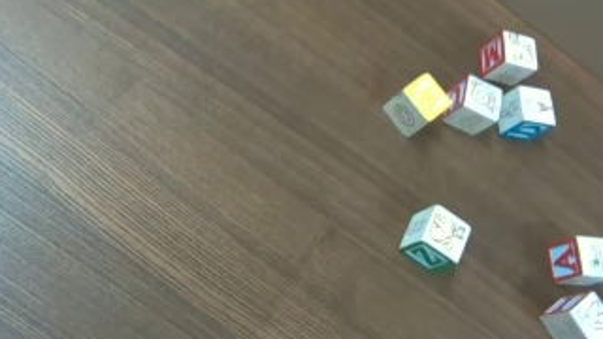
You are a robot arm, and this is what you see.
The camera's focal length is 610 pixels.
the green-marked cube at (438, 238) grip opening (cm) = 3.9
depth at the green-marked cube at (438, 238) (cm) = 40.1
